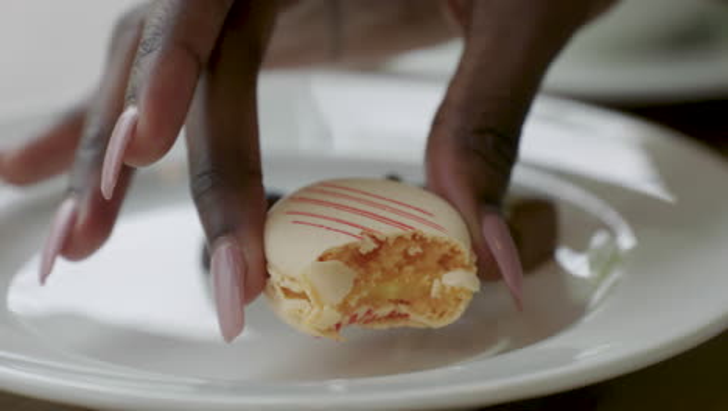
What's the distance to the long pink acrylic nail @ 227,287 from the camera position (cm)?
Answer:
The long pink acrylic nail @ 227,287 sits 36.9 centimeters from the camera.
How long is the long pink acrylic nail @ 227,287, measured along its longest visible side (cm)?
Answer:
The object referred to as the long pink acrylic nail @ 227,287 is roughly 2.2 centimeters long.
